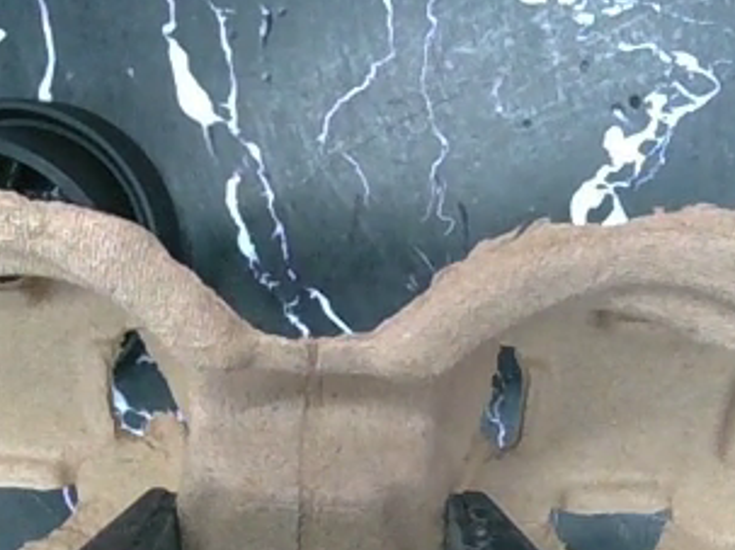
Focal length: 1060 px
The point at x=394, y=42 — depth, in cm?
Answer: 30.9 cm
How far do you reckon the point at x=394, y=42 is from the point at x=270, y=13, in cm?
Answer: 3.7 cm
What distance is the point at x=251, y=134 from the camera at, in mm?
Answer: 317 mm
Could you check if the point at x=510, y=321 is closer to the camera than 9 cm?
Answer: No
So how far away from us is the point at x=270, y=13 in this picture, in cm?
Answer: 31.3 cm
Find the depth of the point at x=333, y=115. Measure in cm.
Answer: 31.3 cm
